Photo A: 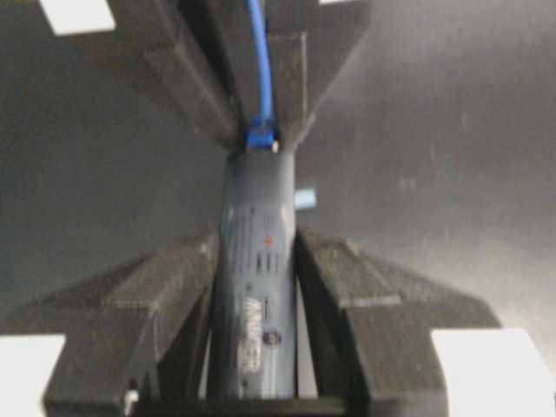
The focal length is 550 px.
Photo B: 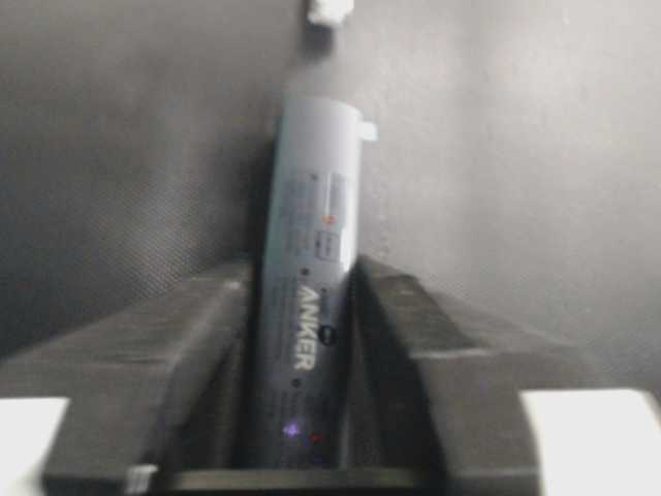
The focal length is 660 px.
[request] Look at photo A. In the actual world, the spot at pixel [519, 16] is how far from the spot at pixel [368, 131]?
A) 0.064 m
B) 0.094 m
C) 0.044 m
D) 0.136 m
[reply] B) 0.094 m
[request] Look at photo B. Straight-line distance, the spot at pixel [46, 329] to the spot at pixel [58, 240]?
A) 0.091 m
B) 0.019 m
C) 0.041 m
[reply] B) 0.019 m
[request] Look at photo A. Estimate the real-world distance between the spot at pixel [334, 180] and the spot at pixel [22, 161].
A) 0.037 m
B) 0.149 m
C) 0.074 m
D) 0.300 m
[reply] B) 0.149 m
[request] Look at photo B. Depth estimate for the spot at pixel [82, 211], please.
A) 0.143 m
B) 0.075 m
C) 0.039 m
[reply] A) 0.143 m
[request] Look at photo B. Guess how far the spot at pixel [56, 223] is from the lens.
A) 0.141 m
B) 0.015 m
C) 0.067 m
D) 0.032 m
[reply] A) 0.141 m
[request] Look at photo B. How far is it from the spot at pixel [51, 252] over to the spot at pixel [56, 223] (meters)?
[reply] 0.007 m
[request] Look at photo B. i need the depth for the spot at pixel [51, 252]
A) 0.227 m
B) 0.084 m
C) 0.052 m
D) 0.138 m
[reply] D) 0.138 m
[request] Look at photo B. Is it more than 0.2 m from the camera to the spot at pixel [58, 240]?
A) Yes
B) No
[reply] B) No
